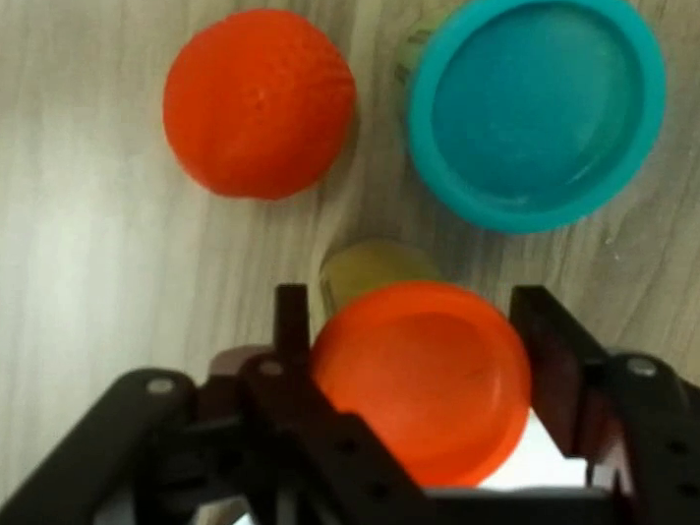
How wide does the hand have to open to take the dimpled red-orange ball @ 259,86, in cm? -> about 4.2 centimeters
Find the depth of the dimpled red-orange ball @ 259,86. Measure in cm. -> about 14.9 centimeters
